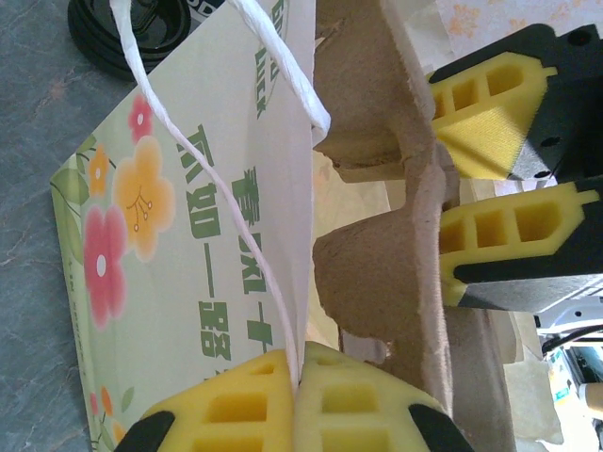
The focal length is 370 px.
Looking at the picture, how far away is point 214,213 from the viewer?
5.07 inches

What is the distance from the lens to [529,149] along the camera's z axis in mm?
138

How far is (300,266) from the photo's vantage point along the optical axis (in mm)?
83

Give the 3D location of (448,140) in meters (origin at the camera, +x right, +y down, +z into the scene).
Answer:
(0.055, -0.031, 0.134)

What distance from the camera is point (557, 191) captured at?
9.9 cm

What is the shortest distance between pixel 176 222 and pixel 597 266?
13.8 cm

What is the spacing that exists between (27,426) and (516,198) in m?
0.32

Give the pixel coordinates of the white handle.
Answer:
[247, 232]

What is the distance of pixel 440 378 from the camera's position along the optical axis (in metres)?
0.09

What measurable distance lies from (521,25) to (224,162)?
65.7 centimetres

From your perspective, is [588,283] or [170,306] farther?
[170,306]

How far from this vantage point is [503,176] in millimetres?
156

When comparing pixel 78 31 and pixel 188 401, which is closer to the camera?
pixel 188 401

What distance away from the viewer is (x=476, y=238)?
0.359 ft

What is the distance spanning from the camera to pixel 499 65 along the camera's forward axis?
0.12 m

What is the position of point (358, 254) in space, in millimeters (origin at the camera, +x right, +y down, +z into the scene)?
(17, 8, 104)

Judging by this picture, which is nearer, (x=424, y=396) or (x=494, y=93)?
(x=424, y=396)
